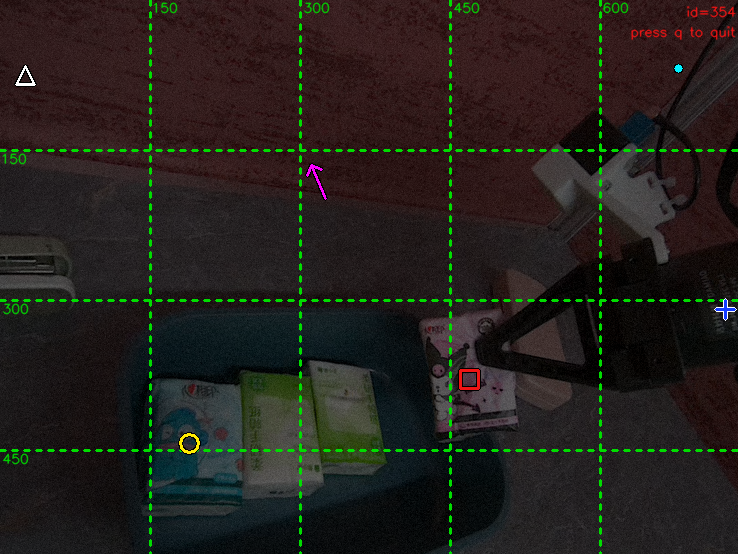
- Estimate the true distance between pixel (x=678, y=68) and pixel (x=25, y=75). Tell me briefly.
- Close to 74.4 cm.
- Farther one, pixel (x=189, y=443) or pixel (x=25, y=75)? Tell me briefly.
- Pixel (x=25, y=75), it's more distant.
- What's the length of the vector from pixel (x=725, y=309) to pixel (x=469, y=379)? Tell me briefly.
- Approximately 13.4 cm.
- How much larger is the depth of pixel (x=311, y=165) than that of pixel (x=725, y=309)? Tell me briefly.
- Roughly 30.5 cm.
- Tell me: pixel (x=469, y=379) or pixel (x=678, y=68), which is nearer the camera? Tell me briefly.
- Pixel (x=469, y=379) is closest.
